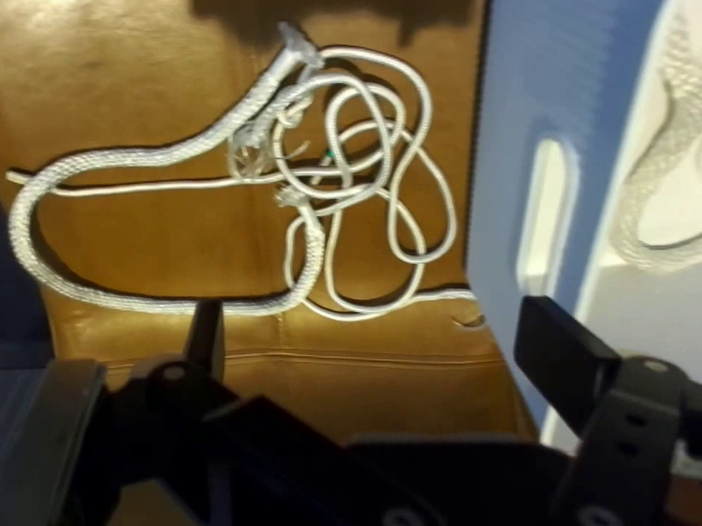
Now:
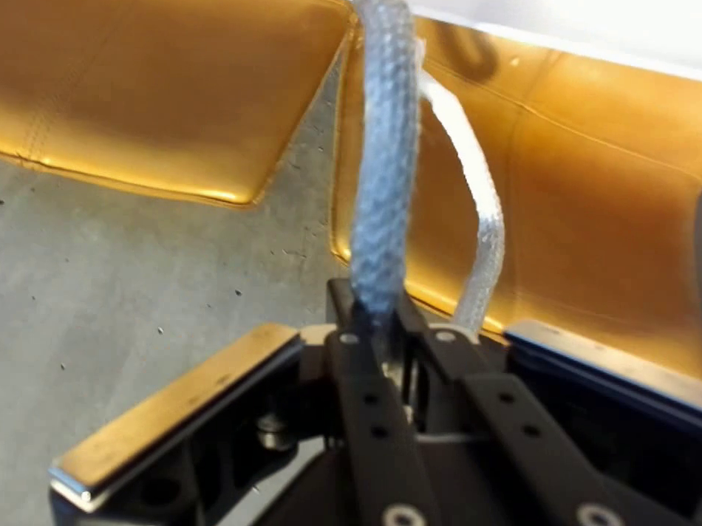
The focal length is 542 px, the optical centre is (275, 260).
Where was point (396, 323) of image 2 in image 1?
on the gripper
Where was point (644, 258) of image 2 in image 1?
out of view
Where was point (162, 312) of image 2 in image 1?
out of view
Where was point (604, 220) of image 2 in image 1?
out of view
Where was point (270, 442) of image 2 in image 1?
moved
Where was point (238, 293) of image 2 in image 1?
out of view
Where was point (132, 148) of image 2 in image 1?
out of view
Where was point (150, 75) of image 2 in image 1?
out of view
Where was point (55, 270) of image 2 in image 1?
out of view
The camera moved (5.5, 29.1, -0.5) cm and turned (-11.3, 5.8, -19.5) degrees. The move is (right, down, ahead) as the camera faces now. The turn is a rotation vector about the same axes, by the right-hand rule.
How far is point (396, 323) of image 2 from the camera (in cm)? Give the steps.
In image 1: it moves with the camera, so can't triangulate
Estimated depth ≈ 14.6 cm
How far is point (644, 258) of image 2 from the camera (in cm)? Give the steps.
In image 1: out of view, so can't triangulate
Estimated depth ≈ 51.1 cm
